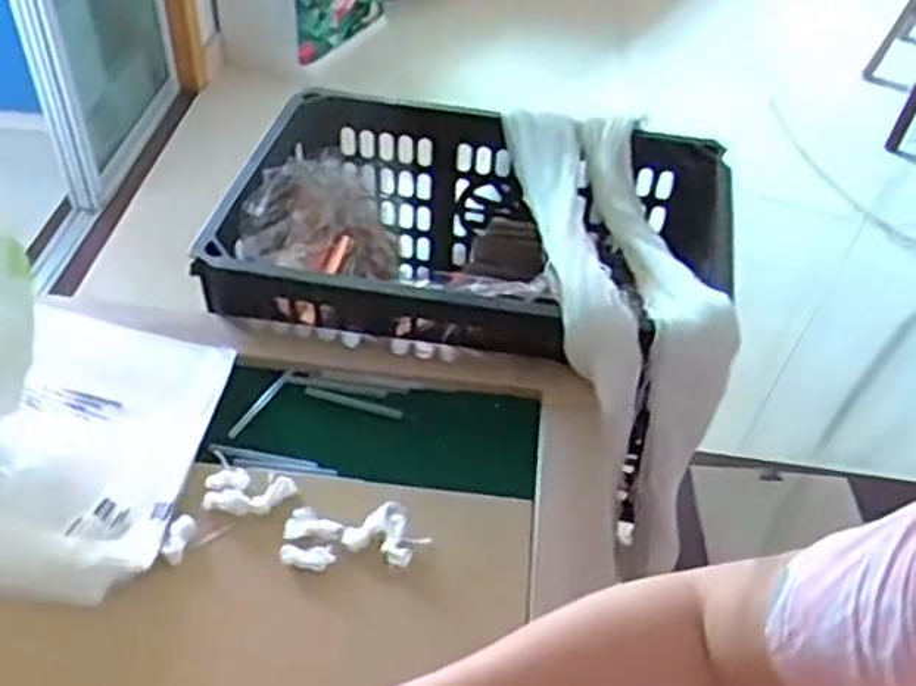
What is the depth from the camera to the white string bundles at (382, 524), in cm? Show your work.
Opposite edges: (280, 548), (432, 540)
Physical span across the line of sight ≈ 9.9 cm
Span in pixels = √((432 - 280)² + (548 - 540)²) = 152 px
Focal length ≈ 890 px
Distance from the camera = focal length × physical span / span in pixels = 890 × 9.9 / 152 = 58.0 cm
